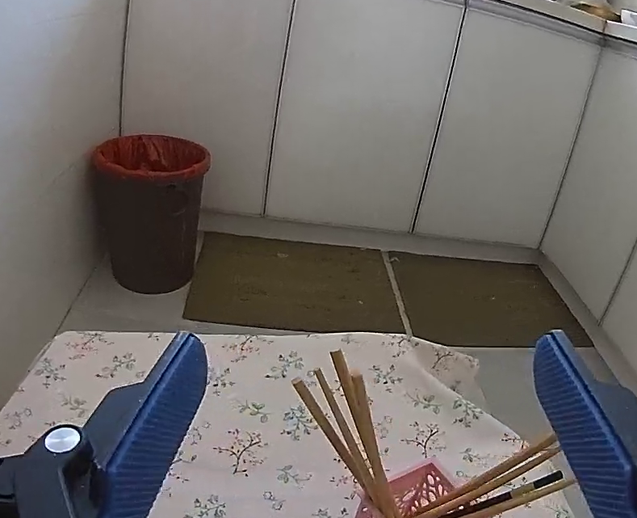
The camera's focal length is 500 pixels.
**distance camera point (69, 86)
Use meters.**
approx. 0.806 m

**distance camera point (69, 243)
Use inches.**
approx. 36.8 in

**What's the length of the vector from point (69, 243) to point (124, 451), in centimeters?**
approx. 98.0 cm

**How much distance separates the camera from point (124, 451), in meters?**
approx. 0.081 m

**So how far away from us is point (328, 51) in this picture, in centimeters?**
approx. 106.3 cm

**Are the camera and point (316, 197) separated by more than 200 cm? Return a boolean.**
false

